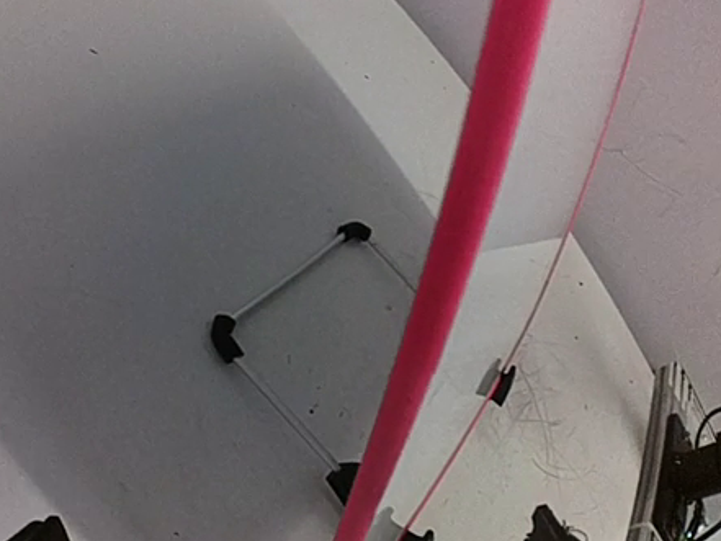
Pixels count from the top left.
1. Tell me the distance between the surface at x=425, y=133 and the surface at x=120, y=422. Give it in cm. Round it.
Approx. 41 cm
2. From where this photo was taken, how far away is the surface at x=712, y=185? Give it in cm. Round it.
Approx. 60 cm
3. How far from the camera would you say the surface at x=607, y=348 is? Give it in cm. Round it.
Approx. 61 cm
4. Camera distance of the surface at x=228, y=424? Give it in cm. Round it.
Approx. 26 cm
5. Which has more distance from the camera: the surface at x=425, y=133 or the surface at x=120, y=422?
The surface at x=425, y=133
